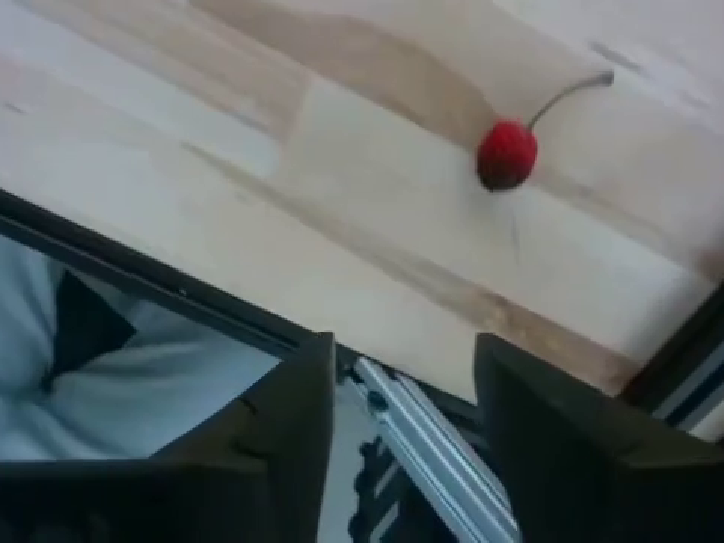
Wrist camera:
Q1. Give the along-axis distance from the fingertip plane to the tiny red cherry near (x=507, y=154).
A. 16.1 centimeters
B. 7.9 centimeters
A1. B

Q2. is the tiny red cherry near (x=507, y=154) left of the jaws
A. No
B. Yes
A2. A

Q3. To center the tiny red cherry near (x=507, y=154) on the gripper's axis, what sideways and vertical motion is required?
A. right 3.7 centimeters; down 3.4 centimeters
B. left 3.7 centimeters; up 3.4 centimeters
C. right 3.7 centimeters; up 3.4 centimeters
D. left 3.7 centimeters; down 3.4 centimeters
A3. C

